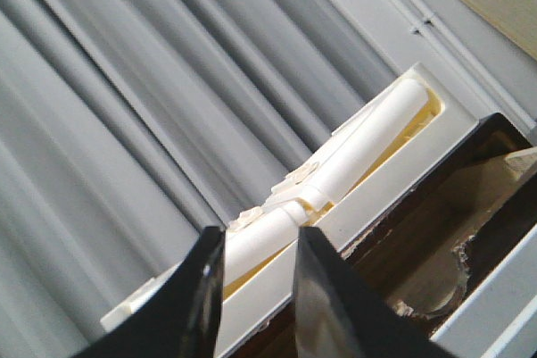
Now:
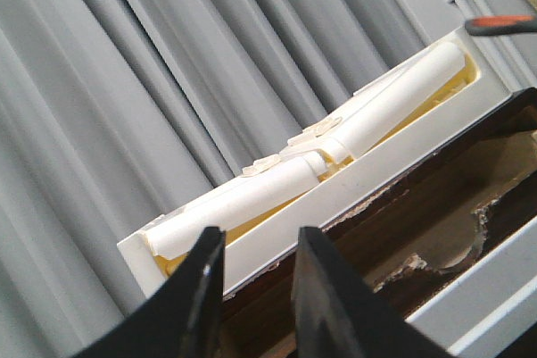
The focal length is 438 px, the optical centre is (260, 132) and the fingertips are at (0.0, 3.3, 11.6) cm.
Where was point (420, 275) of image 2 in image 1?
[408, 322]
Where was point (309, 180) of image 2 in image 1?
[292, 231]
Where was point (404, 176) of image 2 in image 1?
[385, 216]
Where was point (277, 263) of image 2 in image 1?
[268, 322]
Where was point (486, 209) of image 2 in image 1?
[464, 246]
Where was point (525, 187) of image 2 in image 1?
[500, 219]
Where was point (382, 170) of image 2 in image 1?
[363, 212]
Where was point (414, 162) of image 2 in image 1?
[393, 200]
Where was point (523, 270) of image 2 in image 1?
[510, 305]
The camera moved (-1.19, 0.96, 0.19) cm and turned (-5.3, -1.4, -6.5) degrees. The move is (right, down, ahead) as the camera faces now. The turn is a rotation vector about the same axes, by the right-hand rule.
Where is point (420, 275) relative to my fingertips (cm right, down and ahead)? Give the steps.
In image 1: (408, 322)
Lens distortion: small
Without the rotation = (408, 322) rotated by (5.3, 1.4, 6.5) degrees = (395, 292)
Disparity in x = 395 - 420 = -25 px
Pixels from centre = 395 - 260 = 135 px
Depth = (focal length · move right - pixels from centre · move ahead) / disparity = (438 · (-1.19) - 135 · 0.19) / (-25) = (-521.22 - 25.65) / (-25) = -546.87 / (-25) = 21.9 cm
Right of the camera = (x - centre x) · depth / focal length = (420 - 260) · 21.9 / 438 = 8.0 cm
Down from the camera = (y - centre y) · depth / focal length = (275 - 132) · 21.9 / 438 = 7.1 cm
From the fingertips = (right, down, depth) - fingertips = (8.0, 7.1, 21.9) - (0.0, 3.3, 11.6) = (8.0, 3.8, 10.3) cm
Is that point where the fingertips would close? no
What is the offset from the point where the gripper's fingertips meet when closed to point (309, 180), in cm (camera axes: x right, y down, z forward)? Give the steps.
In image 1: (292, 231)
Lens distortion: small
Without the rotation = (292, 231) rotated by (5.3, 1.4, 6.5) degrees = (293, 193)
Disparity in x = 293 - 309 = -16 px
Pixels from centre = 293 - 260 = 33 px
Depth = (focal length · move right - pixels from centre · move ahead) / disparity = (438 · (-1.19) - 33 · 0.19) / (-16) = (-521.22 - 6.27) / (-16) = -527.49 / (-16) = 33.0 cm
Right of the camera = (x - centre x) · depth / focal length = (309 - 260) · 33.0 / 438 = 3.7 cm
Down from the camera = (y - centre y) · depth / focal length = (180 - 132) · 33.0 / 438 = 3.6 cm
From the fingertips = (right, down, depth) - fingertips = (3.7, 3.6, 33.0) - (0.0, 3.3, 11.6) = (3.7, 0.3, 21.4) cm
Is that point where the fingertips would close? no
